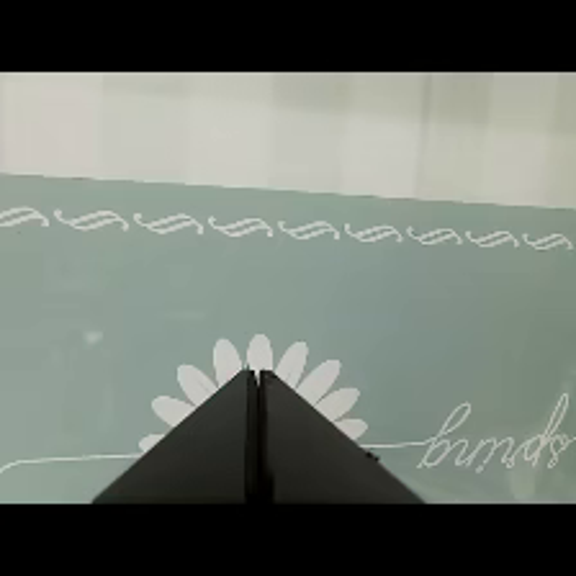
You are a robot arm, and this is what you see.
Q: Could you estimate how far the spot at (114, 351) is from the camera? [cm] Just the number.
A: 29.5
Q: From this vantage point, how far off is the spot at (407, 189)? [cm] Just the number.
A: 32.2
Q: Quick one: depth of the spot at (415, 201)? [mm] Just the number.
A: 324
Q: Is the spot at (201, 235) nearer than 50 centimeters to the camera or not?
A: yes
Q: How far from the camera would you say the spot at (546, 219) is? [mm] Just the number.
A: 344
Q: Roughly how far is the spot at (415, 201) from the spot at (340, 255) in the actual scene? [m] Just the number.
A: 0.050
